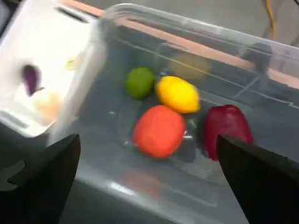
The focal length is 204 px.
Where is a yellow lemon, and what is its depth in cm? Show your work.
Position in the image: (178, 93)
Edge pixels: (157, 82), (200, 106)
Size in the image = sqrt((200 - 157)**2 + (106 - 82)**2) = 49 px
Real size ~ 7.5 cm
Depth = focal length * real size / size in the image = 204 * 7.5 / 49 = 31.2 cm
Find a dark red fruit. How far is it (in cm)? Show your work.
Position in the image: (226, 124)
Edge pixels: (204, 139), (245, 119)
Size in the image = sqrt((245 - 204)**2 + (139 - 119)**2) = 46 px
Real size ~ 6.3 cm
Depth = focal length * real size / size in the image = 204 * 6.3 / 46 = 27.9 cm
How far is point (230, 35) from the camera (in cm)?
20.4
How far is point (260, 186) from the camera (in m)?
0.076
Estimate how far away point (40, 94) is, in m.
0.369
